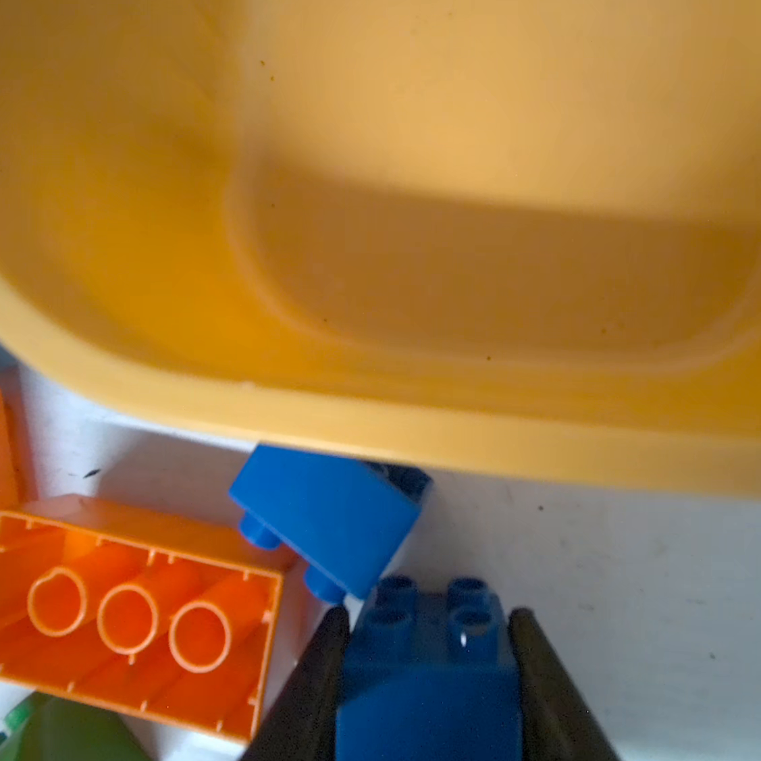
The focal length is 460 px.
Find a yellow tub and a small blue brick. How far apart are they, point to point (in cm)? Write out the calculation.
Yellow tub: at (631, 229), depth: about 10.8 cm
Small blue brick: at (429, 710), depth: about 7.3 cm
Offset across the image: about 9.5 cm
Depth offset = 10.8 - 7.3 = 3.5 cm
Total distance = sqrt(offset across the image^2 + depth offset^2) = sqrt(9.5^2 + 3.5^2) = 10.1 cm
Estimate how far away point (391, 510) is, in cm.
8.3
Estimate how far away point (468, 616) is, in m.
0.09
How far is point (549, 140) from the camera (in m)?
0.11
